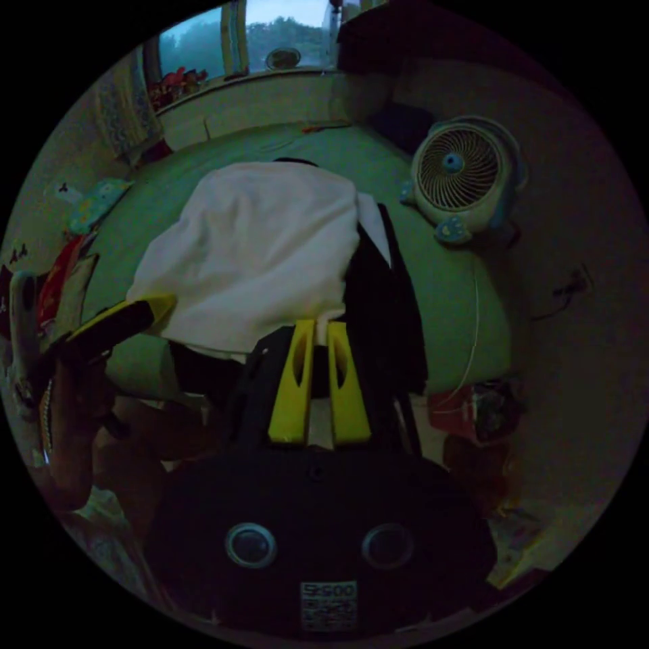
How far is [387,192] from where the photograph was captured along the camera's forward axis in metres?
0.641

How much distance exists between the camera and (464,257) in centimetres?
55.0

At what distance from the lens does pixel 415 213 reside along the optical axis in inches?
23.98

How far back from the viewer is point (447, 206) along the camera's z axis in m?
0.468

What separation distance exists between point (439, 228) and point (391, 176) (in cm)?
33.8

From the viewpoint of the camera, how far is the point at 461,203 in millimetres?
425

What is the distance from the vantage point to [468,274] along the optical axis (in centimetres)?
52.7

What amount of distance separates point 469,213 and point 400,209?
27.3cm

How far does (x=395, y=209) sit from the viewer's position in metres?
0.614

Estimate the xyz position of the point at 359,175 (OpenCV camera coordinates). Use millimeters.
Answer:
(136, -612, 603)

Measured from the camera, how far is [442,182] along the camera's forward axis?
0.462 meters

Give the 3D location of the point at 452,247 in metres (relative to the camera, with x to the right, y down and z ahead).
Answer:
(0.456, -0.300, 0.560)

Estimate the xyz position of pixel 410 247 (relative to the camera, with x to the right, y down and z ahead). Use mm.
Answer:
(278, -273, 556)

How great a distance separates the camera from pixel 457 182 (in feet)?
1.352
